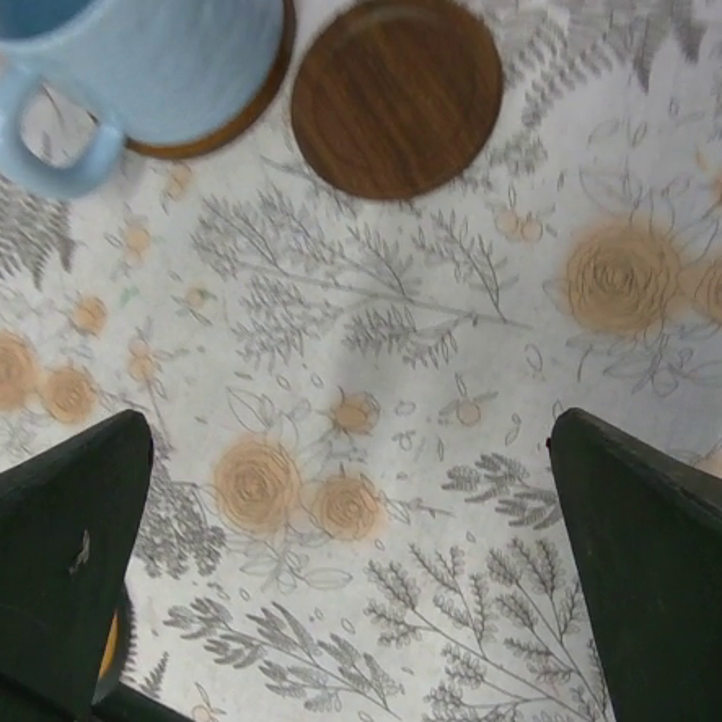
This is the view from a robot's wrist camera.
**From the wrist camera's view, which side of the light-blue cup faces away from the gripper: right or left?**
left

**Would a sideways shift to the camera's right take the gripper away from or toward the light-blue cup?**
away from

